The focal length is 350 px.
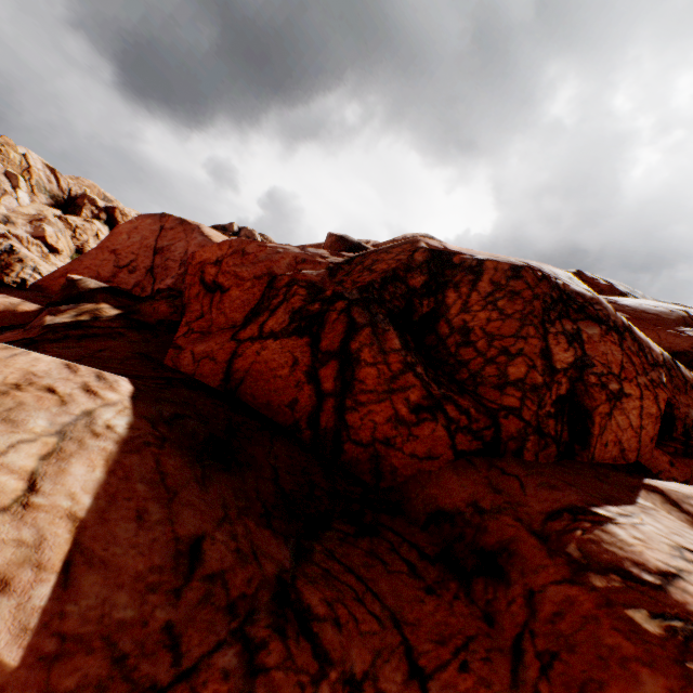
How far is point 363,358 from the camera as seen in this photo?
9586 mm

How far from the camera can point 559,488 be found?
7.70 meters

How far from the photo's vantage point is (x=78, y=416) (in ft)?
17.3

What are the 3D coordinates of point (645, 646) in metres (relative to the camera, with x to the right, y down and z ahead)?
(4.14, 4.15, 4.79)

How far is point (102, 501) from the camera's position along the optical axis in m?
4.66

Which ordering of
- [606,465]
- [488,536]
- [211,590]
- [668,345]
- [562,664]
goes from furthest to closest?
[668,345]
[606,465]
[488,536]
[562,664]
[211,590]

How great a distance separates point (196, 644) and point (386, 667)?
2858mm

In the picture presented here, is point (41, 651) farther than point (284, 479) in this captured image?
No

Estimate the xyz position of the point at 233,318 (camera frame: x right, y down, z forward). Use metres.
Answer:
(-4.15, -1.01, 12.71)

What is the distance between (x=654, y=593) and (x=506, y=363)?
17.6 feet

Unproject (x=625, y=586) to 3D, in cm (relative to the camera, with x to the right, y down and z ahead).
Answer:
(451, 388, 560)

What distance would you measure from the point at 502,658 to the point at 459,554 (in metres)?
1.72

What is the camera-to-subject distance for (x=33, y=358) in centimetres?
579

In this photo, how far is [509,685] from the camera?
5371 millimetres

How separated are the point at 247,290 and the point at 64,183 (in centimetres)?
6116

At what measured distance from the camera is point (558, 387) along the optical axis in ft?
30.8

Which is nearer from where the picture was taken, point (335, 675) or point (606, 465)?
point (335, 675)

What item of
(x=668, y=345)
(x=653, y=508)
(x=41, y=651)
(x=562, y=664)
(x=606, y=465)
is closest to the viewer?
(x=41, y=651)

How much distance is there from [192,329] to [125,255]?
21.3 m

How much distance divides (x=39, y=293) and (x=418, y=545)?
29446 mm

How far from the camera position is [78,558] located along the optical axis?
4.12 meters

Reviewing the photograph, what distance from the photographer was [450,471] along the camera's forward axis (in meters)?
8.69

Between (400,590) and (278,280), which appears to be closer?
(400,590)
